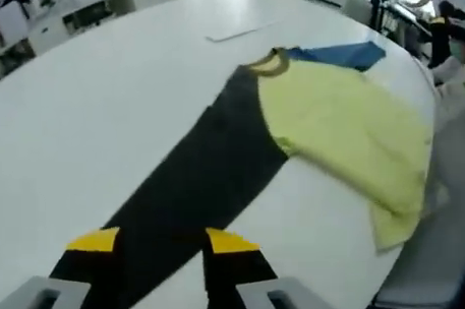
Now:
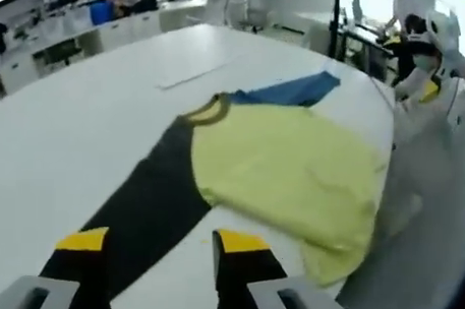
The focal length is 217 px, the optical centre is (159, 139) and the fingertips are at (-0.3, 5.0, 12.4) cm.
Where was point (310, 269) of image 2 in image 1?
[377, 230]
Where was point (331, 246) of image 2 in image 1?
[393, 209]
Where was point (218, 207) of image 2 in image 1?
[294, 158]
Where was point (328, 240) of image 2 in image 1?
[391, 202]
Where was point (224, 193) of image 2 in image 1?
[300, 144]
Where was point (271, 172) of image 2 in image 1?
[338, 127]
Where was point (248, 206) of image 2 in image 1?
[324, 159]
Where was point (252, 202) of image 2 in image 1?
[328, 155]
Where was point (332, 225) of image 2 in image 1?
[393, 188]
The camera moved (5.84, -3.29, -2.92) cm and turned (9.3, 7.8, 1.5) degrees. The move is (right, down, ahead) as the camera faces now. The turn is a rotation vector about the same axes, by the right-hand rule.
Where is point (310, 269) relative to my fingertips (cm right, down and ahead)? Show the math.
Match in image 1: (377, 230)
Lens distortion: too large to triangulate
Estimated depth ≈ 18.0 cm
Right of the camera ≈ 18.5 cm
Down from the camera ≈ 15.9 cm
From the fingertips = (right, down, depth) - fingertips = (18.5, 15.9, 18.0) - (-0.3, 5.0, 12.4) = (18.8, 10.9, 5.6) cm
Between the fingers? no
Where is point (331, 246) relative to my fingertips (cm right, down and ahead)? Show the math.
Match in image 1: (393, 209)
Lens distortion: too large to triangulate
Estimated depth ≈ 18.8 cm
Right of the camera ≈ 22.2 cm
Down from the camera ≈ 13.9 cm
From the fingertips = (right, down, depth) - fingertips = (22.2, 13.9, 18.8) - (-0.3, 5.0, 12.4) = (22.5, 8.9, 6.4) cm
Between the fingers? no
